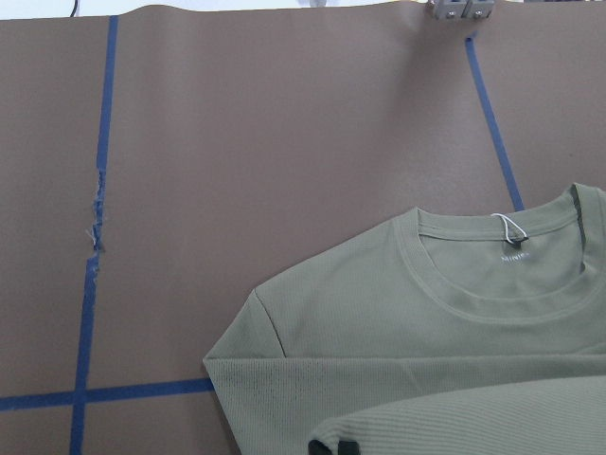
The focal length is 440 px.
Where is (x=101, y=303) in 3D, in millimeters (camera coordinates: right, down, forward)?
(-171, 62, 373)

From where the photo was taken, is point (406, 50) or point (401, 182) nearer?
point (401, 182)

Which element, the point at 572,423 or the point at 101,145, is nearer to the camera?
the point at 572,423

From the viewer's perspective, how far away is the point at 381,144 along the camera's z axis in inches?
17.52

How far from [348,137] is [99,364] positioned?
1.002ft

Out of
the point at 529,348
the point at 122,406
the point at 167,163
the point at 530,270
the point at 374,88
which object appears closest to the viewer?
the point at 122,406

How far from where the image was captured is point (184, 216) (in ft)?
1.333

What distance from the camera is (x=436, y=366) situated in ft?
1.192

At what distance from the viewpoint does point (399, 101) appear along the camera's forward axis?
467 mm

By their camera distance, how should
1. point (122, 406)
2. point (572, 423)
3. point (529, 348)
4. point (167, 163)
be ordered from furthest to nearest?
point (167, 163) > point (529, 348) > point (122, 406) > point (572, 423)

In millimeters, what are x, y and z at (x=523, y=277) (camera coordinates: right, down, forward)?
(198, 43, 397)

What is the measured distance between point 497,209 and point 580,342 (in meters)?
0.135

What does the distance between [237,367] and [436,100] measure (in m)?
0.335

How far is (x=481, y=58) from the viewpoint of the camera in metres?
0.495

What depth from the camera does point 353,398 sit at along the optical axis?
0.352 m

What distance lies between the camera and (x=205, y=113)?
45.1 centimetres

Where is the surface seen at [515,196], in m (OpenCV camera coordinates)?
(0.207, -0.032, 0.429)

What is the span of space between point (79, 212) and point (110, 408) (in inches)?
6.89

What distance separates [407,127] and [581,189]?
0.181m

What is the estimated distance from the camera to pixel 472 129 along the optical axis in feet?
1.502

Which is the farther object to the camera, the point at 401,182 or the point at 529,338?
the point at 401,182

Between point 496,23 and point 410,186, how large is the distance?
0.252 meters

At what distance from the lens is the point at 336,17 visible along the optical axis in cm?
50.9
